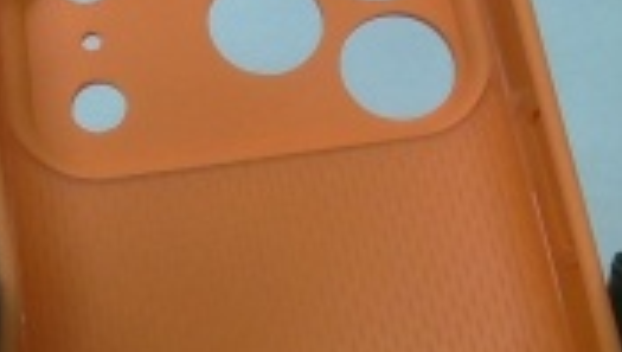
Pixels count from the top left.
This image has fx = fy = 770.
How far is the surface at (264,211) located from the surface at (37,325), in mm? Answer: About 31 mm apart.
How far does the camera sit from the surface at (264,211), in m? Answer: It's about 0.095 m away.
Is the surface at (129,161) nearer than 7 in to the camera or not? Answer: Yes
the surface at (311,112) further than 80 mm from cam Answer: Yes
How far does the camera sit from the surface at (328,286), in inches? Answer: Maybe 3.7 in.
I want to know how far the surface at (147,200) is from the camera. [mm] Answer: 94 mm from the camera.
